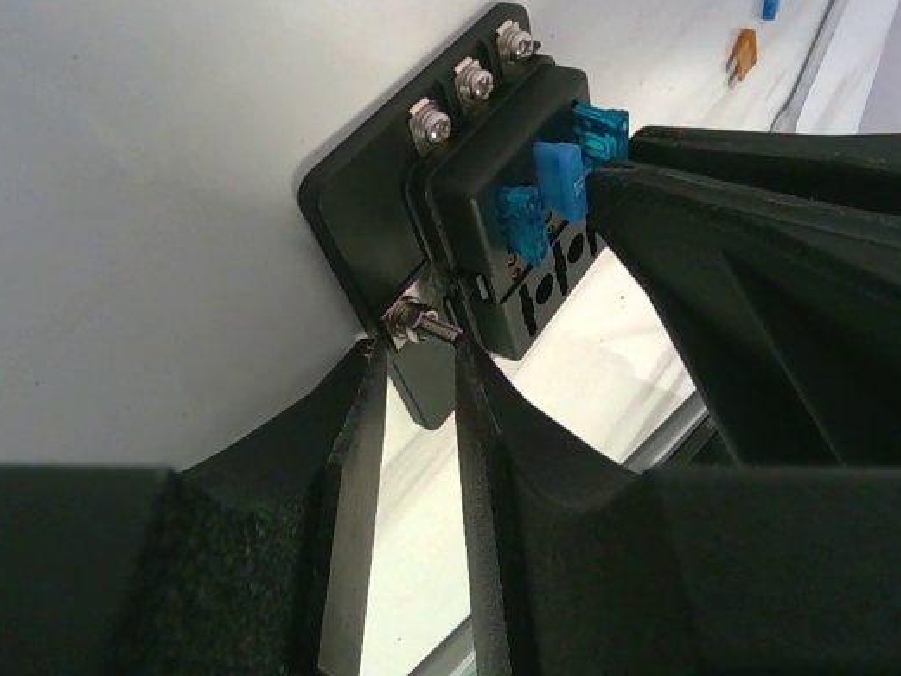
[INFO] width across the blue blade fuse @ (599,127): 0.011 m.
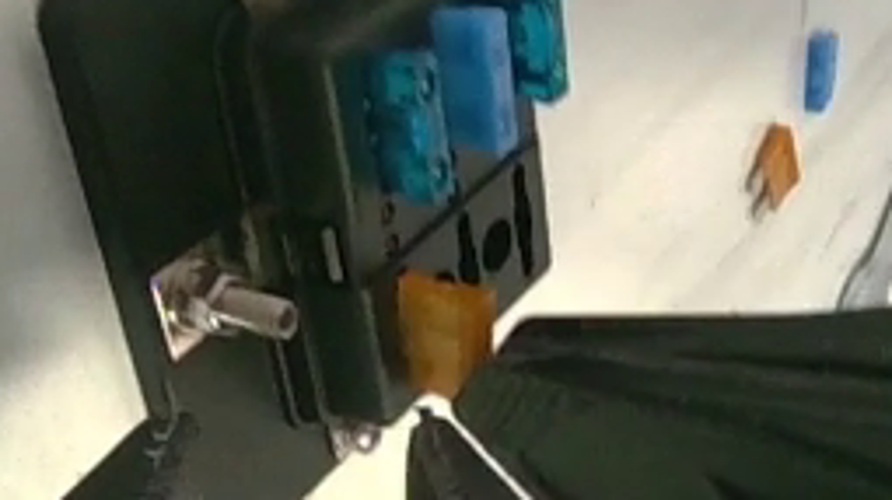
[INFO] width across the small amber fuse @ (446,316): 0.012 m.
